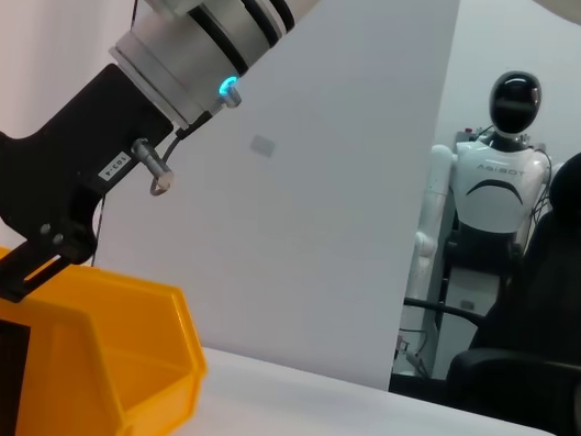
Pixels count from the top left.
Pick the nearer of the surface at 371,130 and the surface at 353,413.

The surface at 353,413

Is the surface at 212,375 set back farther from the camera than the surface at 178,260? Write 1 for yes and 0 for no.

0

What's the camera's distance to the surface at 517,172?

216 centimeters

